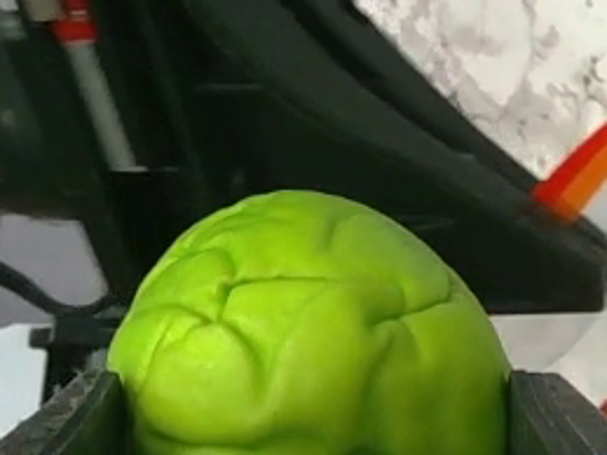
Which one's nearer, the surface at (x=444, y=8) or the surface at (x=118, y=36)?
surface at (x=118, y=36)
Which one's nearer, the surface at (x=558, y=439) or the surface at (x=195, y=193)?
surface at (x=558, y=439)
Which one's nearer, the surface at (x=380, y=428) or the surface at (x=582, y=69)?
surface at (x=380, y=428)
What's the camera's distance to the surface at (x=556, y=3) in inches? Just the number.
19.8
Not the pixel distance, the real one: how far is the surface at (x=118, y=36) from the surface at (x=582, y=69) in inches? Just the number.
13.1
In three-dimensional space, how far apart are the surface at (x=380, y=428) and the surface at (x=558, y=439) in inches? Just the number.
1.0
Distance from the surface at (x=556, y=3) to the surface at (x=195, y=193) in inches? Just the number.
13.5
